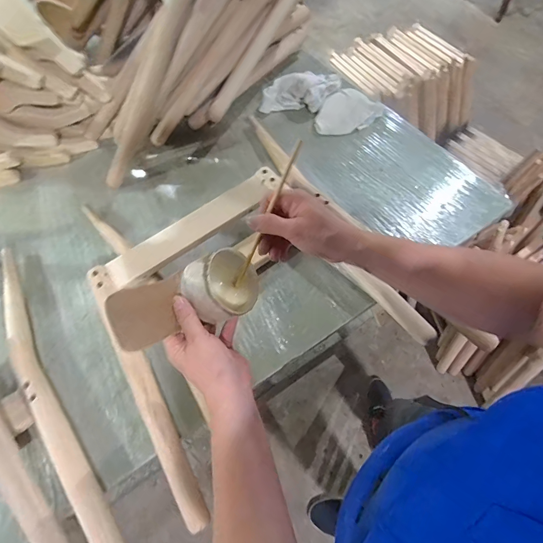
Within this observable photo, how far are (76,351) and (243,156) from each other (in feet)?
1.70

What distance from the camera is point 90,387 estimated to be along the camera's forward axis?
601 millimetres

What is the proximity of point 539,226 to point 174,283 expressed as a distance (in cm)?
118.2

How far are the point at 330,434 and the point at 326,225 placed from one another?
1.08 m

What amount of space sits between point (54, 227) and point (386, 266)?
2.291 feet

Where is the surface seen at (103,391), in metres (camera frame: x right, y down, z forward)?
(-0.275, 0.195, 0.598)

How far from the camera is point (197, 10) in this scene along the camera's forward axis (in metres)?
0.61

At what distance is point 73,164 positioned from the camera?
2.769 ft

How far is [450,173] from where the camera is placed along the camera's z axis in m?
0.73

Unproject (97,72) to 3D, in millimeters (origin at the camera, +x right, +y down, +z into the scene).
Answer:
(-400, -459, 785)

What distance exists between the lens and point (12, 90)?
26.66 inches

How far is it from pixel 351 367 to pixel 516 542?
120.3cm

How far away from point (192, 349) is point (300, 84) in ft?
2.39

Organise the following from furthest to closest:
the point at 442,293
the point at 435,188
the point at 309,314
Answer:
the point at 435,188, the point at 309,314, the point at 442,293

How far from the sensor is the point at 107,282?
0.61 metres

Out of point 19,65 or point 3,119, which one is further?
point 3,119

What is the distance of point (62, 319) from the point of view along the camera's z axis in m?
0.66

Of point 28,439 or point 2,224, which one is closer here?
point 28,439

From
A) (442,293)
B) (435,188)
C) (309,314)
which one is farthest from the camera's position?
(435,188)

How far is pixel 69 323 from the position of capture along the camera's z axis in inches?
25.76

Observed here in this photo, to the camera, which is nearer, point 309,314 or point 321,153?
point 309,314

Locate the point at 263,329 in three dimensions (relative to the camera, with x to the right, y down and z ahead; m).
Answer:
(-0.014, 0.097, 0.615)

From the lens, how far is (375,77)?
1.47 metres
